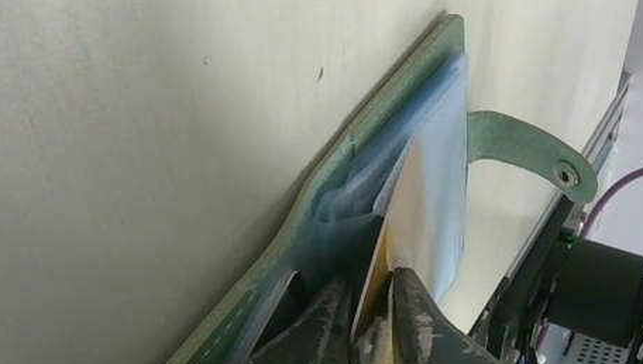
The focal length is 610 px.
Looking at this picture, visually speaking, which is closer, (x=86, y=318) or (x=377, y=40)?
(x=86, y=318)

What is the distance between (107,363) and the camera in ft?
0.30

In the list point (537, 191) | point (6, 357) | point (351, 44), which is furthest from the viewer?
point (537, 191)

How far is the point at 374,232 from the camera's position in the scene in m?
0.14

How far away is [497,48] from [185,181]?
0.487 ft

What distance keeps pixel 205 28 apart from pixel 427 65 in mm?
72

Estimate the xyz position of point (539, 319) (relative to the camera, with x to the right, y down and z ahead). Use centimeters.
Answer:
(14.1, 8.9, 37.9)

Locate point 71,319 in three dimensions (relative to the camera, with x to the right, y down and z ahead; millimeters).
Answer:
(-33, 19, 85)

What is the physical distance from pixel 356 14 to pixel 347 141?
2.6 centimetres

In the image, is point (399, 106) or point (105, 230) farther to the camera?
point (399, 106)

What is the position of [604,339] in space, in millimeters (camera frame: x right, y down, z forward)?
(180, 100, 368)

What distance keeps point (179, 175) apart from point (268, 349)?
1.18 inches

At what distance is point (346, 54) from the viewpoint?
0.407 ft

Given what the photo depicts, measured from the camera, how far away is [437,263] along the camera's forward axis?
0.18 meters

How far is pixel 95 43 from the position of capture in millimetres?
77

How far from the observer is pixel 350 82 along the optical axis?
0.420ft

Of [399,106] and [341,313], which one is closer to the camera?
[341,313]

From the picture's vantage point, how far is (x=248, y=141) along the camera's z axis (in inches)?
4.19

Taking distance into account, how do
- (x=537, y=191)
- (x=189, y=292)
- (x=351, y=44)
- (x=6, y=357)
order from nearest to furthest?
(x=6, y=357) → (x=189, y=292) → (x=351, y=44) → (x=537, y=191)

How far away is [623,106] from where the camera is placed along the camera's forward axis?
626 mm

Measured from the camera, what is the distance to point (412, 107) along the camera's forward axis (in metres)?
0.14

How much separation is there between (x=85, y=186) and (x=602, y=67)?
17.00 inches
